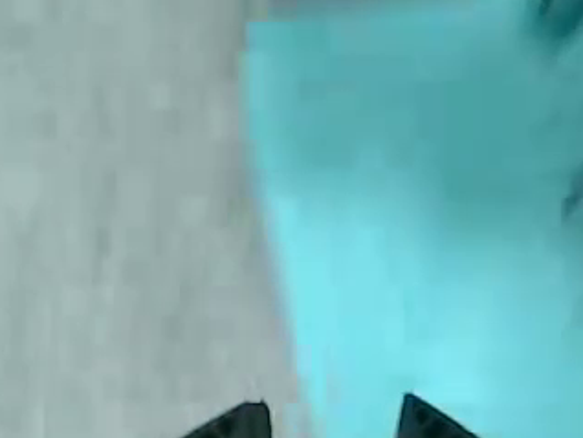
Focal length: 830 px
Q1. The surface at (290, 435) is how far from the camera in cm? Round it. Digits only.
A1. 20

Q2. So how far away from us is the surface at (107, 277) in this picture in cm? Round it. Digits only.
A2. 20

Q3. What's the as-the-crow-flies distance from the surface at (107, 277) to the surface at (543, 400) in cm? Round it. Digits only.
A3. 11

Q4. Please tell me the depth of the surface at (301, 275) as seen from the camera. (Unit: cm) Round it. Digits only.
A4. 19

Q5. What is the depth value of the surface at (110, 325) in cm? Round it. Digits only.
A5. 20

Q6. How far is the surface at (112, 356) from me, looking through this camera in cm? Round it. Digits only.
A6. 20

Q7. Tell me the distance from the viewpoint to the surface at (109, 422). (Unit: cm) Round it. Digits only.
A7. 20

